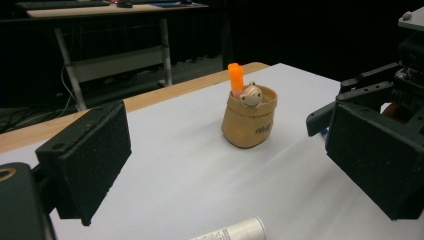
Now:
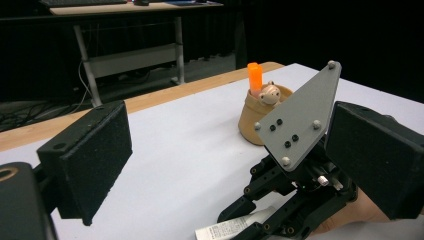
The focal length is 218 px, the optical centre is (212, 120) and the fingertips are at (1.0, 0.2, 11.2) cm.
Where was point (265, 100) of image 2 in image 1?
[246, 101]
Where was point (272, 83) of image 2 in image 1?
[253, 84]
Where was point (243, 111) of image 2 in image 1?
[226, 113]
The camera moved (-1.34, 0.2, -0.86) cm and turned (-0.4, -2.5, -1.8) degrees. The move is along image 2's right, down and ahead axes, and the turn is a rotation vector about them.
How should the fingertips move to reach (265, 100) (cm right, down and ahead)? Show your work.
In image 1: (246, 101)
Lens distortion: small
With the camera's turn undone = (246, 101) rotated by (0.4, 2.5, 1.8) degrees = (256, 101)
Parallax in x = 256 - 265 = -9 px, too small to triangulate
Depth by eye ≈ 30.7 cm
Right of the camera = (x - centre x) * depth / focal length = (265 - 212) * 30.7 / 218 = 7.5 cm
Down from the camera = (y - centre y) * depth / focal length = (100 - 120) * 30.7 / 218 = -2.8 cm
Offset = (right, down, depth) - fingertips = (7.5, -2.8, 30.7) - (1.0, 0.2, 11.2) = (6.5, -3.0, 19.5) cm
Would the fingertips close on that exact spot? no
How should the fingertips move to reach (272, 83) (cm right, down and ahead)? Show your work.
In image 1: (253, 84)
Lens distortion: small
With the camera's turn undone = (253, 84) rotated by (0.4, 2.5, 1.8) degrees = (264, 84)
Parallax in x = 264 - 272 = -8 px, too small to triangulate
Depth by eye ≈ 31.3 cm
Right of the camera = (x - centre x) * depth / focal length = (272 - 212) * 31.3 / 218 = 8.6 cm
Down from the camera = (y - centre y) * depth / focal length = (83 - 120) * 31.3 / 218 = -5.3 cm
Offset = (right, down, depth) - fingertips = (8.6, -5.3, 31.3) - (1.0, 0.2, 11.2) = (7.6, -5.5, 20.1) cm
Would the fingertips close on that exact spot? no
